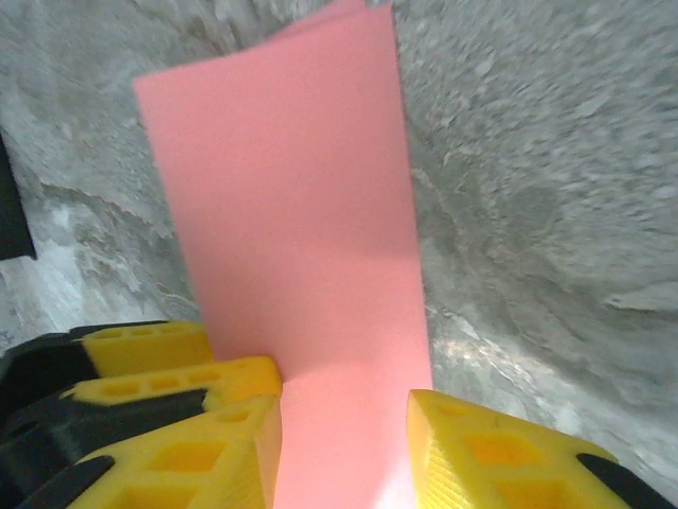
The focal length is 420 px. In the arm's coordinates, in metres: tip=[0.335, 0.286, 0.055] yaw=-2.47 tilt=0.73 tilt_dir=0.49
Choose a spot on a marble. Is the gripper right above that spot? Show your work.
Marble: at (542, 101)
Spot straight below the gripper: (426, 346)
Error right in the image ≈ 0.025 m
Error up in the image ≈ 0.066 m
Image right, in the arm's axes = (cos(yaw), sin(yaw)) = (cos(-2.47), sin(-2.47)) = (-0.783, -0.622)
Image up, in the arm's axes = (-sin(yaw), cos(yaw)) = (0.622, -0.783)
Move = error right * image right + error up * image up = 0.025 * (-0.783, -0.622) + 0.066 * (0.622, -0.783) = (0.021, -0.067) m
Goal = tip + move = (0.335, 0.286) + (0.021, -0.067) = (0.356, 0.219) m
Length of the move = sqrt(0.021^2 + (-0.067)^2) = 0.070 m
Lined up (within 0.02 m)? 0.070 >= 0.02, so no
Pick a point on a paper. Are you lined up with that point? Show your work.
Paper: at (277, 137)
Spot straight below the gripper: (426, 346)
Error right in the image ≈ -0.051 m
Error up in the image ≈ 0.057 m
Image right, in the arm's axes = (cos(yaw), sin(yaw)) = (cos(-2.47), sin(-2.47)) = (-0.783, -0.622)
Image up, in the arm's axes = (-sin(yaw), cos(yaw)) = (0.622, -0.783)
Move = error right * image right + error up * image up = -0.051 * (-0.783, -0.622) + 0.057 * (0.622, -0.783) = (0.075, -0.013) m
Goal = tip + move = (0.335, 0.286) + (0.075, -0.013) = (0.410, 0.273) m
Length of the move = sqrt(0.075^2 + (-0.013)^2) = 0.076 m
Lined up (within 0.02 m)? 0.076 >= 0.02, so no
